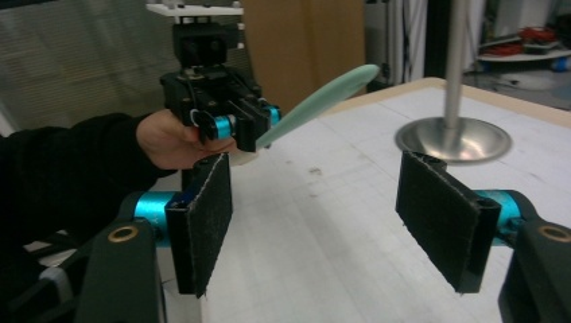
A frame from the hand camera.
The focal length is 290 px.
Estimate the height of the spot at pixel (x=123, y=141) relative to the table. Approximately 12.0 cm
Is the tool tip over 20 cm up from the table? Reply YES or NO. NO
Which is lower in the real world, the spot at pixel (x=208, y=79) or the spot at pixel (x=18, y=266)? The spot at pixel (x=18, y=266)
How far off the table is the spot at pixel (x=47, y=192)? Approximately 8.0 cm
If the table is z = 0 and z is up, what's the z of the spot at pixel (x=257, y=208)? Approximately 0.0 cm
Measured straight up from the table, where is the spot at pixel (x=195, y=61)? Approximately 18.6 cm
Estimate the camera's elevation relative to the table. Approximately 21.9 cm
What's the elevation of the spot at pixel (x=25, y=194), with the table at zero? Approximately 8.4 cm
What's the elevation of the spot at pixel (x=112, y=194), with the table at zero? Approximately 6.2 cm
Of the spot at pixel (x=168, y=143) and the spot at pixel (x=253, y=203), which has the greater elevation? The spot at pixel (x=168, y=143)
